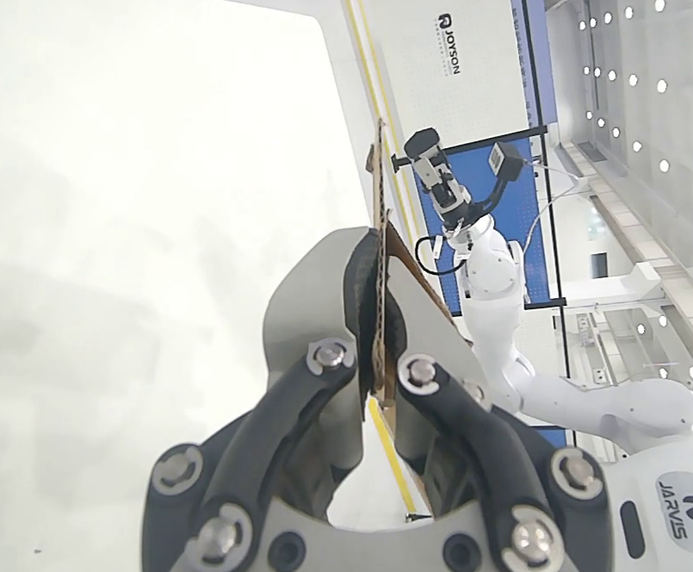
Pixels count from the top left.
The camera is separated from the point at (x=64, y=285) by 0.30 m.
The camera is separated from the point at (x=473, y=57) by 2.75 m.
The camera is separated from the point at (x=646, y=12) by 5.00 m.
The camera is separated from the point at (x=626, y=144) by 6.03 m.
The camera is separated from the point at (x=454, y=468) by 0.08 m.
